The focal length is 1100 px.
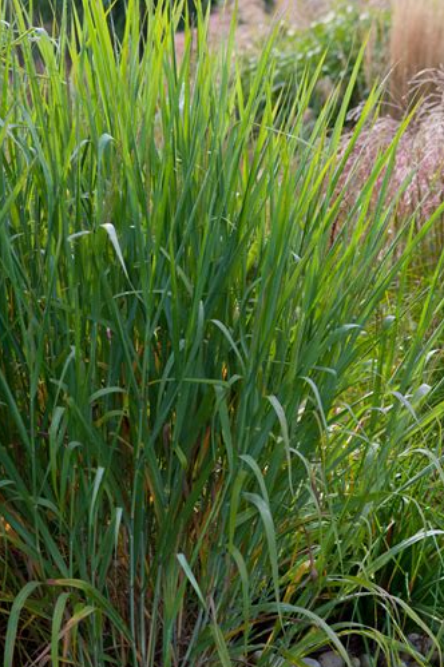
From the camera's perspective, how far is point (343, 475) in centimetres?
216

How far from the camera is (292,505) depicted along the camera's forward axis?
2.03m

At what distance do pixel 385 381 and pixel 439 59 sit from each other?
5.03m

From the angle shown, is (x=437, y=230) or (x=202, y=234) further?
(x=437, y=230)

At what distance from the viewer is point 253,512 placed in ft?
6.28

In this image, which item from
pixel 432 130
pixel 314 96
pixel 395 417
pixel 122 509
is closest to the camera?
pixel 122 509

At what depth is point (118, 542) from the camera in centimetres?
203

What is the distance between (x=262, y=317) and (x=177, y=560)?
1.51 ft

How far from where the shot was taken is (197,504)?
6.67 feet

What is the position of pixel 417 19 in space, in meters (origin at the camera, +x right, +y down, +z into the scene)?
(1.20, -1.92, 6.90)

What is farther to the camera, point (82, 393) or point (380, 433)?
point (380, 433)

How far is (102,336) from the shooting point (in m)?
1.94

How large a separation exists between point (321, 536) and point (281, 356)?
1.17ft

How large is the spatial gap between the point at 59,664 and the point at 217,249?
866 mm

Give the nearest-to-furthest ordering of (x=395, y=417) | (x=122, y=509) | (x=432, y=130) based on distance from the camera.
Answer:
(x=122, y=509) → (x=395, y=417) → (x=432, y=130)

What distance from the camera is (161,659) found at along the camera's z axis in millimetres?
2111

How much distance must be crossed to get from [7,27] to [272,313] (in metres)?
0.80

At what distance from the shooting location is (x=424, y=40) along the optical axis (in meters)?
6.88

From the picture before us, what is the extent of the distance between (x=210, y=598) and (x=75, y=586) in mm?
270

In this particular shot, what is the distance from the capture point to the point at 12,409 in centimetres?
180

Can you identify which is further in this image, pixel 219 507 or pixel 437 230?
pixel 437 230

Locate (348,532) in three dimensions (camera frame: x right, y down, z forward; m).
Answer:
(0.24, 0.39, 2.12)

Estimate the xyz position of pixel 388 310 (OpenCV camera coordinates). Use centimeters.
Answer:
(49, -7, 327)
